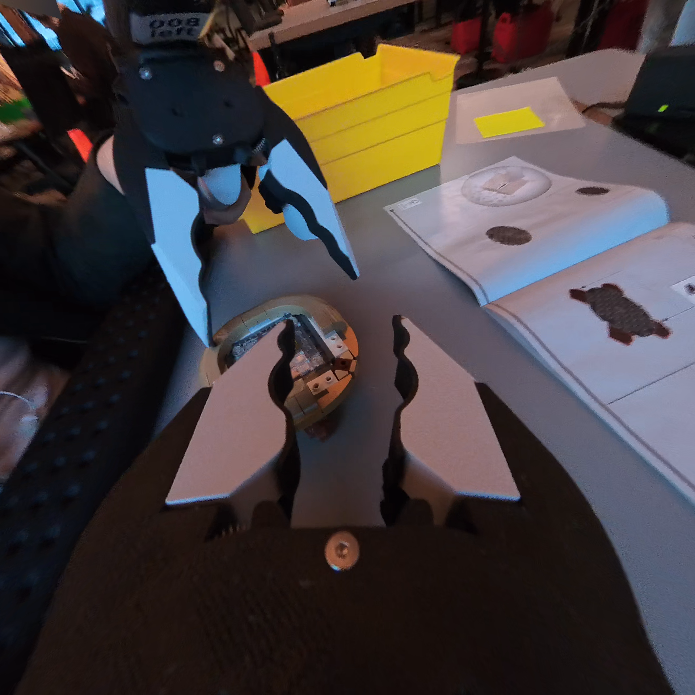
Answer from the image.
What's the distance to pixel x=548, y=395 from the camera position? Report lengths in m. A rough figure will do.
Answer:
0.18 metres.
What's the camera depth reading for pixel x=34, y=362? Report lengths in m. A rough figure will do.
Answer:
0.31 metres.
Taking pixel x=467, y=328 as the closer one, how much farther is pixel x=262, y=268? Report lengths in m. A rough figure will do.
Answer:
0.11 metres.
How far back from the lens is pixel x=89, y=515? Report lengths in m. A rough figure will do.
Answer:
0.17 metres.
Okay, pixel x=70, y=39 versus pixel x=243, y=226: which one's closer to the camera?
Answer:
Pixel x=243, y=226.
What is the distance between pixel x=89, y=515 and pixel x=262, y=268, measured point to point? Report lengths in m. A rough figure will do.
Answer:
0.25 metres.
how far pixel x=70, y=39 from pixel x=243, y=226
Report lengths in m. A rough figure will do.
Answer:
3.17 metres.
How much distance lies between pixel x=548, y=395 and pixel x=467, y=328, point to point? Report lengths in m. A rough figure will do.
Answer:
0.07 metres.
